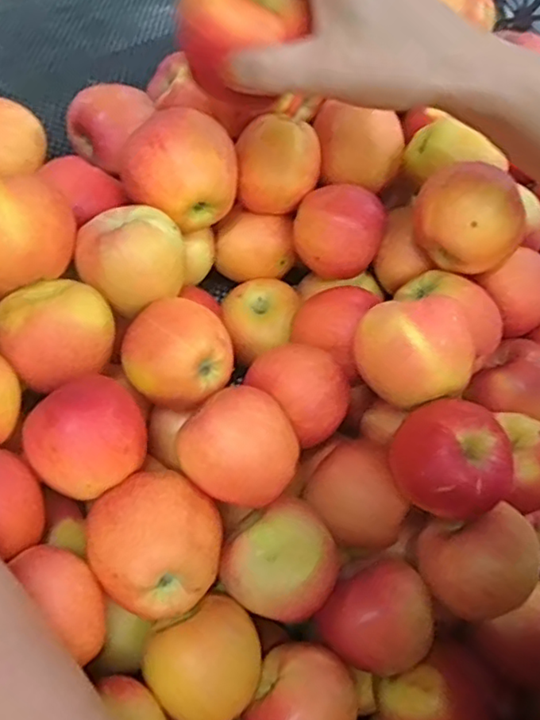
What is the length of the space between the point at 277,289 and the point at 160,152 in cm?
13.4

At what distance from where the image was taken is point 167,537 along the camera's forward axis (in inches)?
12.72

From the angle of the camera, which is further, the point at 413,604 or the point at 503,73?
the point at 413,604

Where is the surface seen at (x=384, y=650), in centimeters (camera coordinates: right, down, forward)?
(6.4, 16.3, 34.2)

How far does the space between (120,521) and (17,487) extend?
0.061 metres

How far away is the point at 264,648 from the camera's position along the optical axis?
361 millimetres

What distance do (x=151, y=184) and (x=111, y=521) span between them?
21.9cm

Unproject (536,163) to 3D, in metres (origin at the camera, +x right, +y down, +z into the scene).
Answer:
(0.141, -0.104, 0.334)

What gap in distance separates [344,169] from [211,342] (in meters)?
0.194

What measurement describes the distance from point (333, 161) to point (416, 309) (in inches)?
6.71

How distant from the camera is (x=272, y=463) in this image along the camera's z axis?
13.38 inches

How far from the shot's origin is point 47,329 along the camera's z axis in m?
0.348

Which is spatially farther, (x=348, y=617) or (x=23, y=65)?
(x=23, y=65)

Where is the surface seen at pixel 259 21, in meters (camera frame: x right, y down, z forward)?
(-0.006, -0.169, 0.310)

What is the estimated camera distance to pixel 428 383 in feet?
1.185

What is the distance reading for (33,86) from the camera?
1.709 feet

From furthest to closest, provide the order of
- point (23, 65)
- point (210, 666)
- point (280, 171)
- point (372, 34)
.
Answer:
point (23, 65)
point (280, 171)
point (210, 666)
point (372, 34)

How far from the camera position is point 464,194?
0.402 metres

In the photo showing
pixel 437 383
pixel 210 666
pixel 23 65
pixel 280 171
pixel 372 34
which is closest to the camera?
pixel 372 34

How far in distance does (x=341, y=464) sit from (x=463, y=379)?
92 millimetres

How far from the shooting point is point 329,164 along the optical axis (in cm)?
47.6

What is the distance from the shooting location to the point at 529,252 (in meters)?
0.466

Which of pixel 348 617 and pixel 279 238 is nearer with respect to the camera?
pixel 348 617
